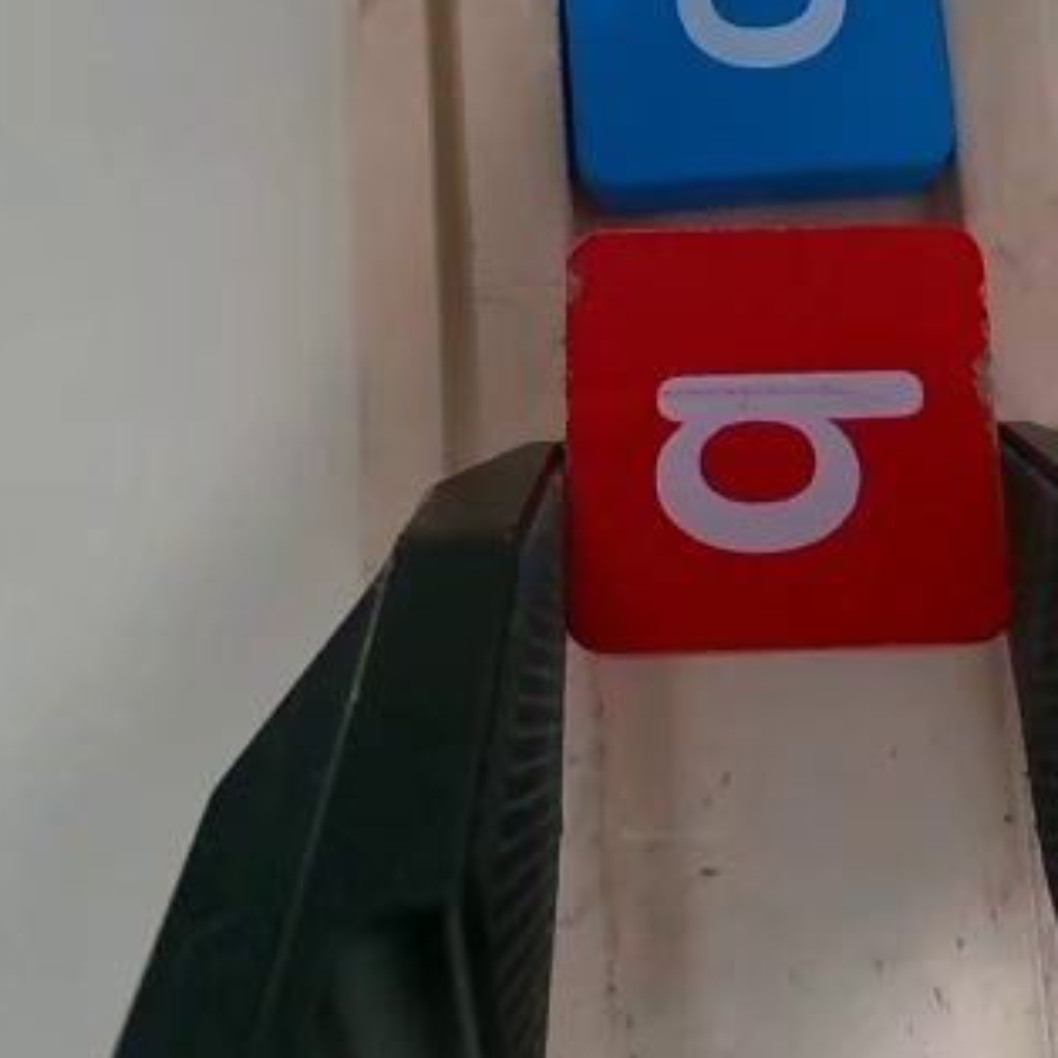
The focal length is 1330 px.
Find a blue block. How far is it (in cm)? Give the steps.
Pixel: (753, 15)
Endpoints: (567, 28), (937, 1)
Size in the image = √((937 - 567)² + (28 - 1)²) = 371 px
Physical size ≈ 3.0 cm
Distance = focal length · physical size / size in the image = 1330 · 3.0 / 371 = 10.8 cm
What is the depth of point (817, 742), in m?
0.102
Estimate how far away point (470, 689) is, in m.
0.067
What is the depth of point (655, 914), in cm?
10.3
